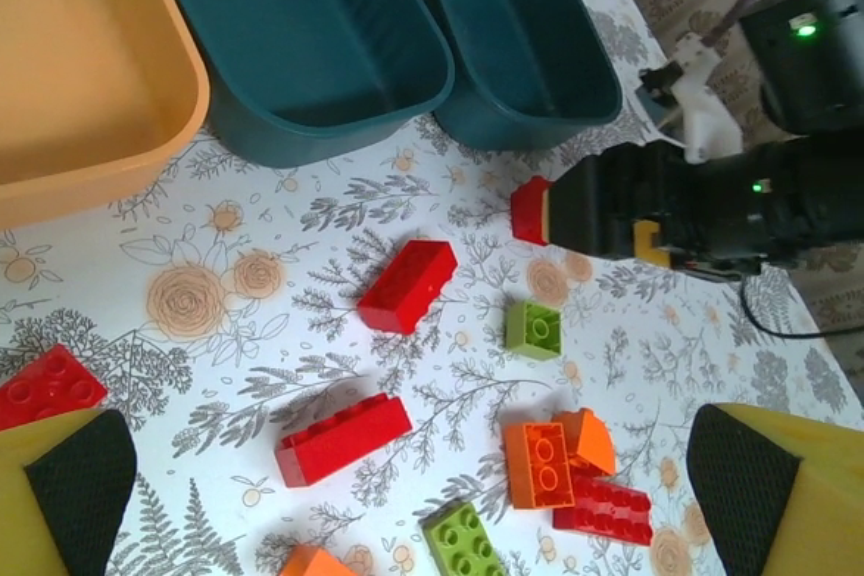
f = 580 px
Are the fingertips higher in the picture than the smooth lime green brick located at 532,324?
no
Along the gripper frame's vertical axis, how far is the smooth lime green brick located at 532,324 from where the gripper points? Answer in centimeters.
down: 16 cm
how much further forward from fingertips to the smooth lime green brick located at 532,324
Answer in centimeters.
24 cm
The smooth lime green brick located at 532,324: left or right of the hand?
right
